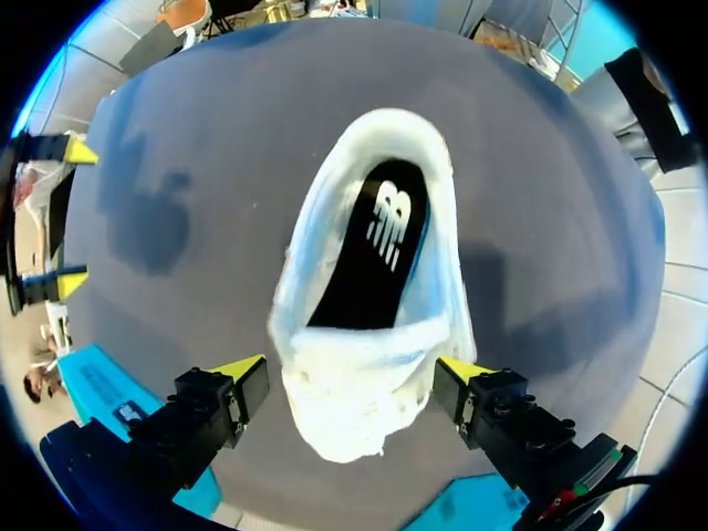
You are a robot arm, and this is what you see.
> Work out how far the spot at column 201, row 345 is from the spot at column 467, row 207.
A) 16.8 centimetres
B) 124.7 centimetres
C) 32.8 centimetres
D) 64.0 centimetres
C)
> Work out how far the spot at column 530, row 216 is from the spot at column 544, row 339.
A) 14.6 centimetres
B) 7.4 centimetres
A)
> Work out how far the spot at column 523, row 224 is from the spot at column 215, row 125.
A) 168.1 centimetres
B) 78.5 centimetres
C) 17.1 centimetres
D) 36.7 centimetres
D)
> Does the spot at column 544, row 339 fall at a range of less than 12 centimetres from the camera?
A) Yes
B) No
B)
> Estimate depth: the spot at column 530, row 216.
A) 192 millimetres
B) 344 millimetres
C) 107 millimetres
A)
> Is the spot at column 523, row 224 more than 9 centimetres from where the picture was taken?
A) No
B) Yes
B)
